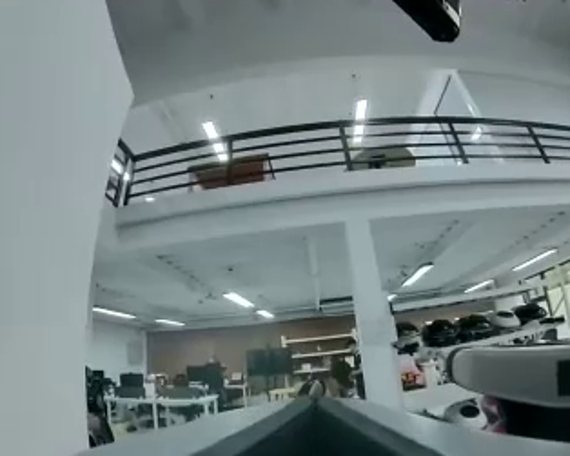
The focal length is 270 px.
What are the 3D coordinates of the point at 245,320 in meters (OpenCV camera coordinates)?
(-0.914, 2.093, 5.984)

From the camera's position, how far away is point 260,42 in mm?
3735

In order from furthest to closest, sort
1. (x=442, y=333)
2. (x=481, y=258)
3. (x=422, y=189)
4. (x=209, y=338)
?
1. (x=209, y=338)
2. (x=481, y=258)
3. (x=422, y=189)
4. (x=442, y=333)

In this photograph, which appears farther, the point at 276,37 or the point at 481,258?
the point at 481,258

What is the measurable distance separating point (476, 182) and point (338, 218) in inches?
61.02

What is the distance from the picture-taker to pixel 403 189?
251.1 cm

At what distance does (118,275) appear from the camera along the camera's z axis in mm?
3898

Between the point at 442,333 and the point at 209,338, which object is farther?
the point at 209,338

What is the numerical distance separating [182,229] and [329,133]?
202.2cm

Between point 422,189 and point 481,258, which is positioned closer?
point 422,189

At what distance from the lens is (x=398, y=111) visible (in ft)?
17.15

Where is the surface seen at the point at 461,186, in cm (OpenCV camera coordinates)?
(180.0, -47.2, 249.3)

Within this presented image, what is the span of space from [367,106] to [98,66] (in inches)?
215.39

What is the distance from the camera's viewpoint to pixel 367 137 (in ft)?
10.55

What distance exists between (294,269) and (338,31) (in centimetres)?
368.5

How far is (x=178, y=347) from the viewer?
18.966 feet

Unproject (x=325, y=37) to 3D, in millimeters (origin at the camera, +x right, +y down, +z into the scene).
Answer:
(544, -2821, 3653)

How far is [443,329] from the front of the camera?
2177mm

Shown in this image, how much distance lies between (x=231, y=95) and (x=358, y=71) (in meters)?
2.44

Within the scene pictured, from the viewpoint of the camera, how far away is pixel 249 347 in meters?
5.79

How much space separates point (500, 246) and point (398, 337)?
3482 mm

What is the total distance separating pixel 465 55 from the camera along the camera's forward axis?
348.3 centimetres

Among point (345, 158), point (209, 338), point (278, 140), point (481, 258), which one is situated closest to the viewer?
point (345, 158)
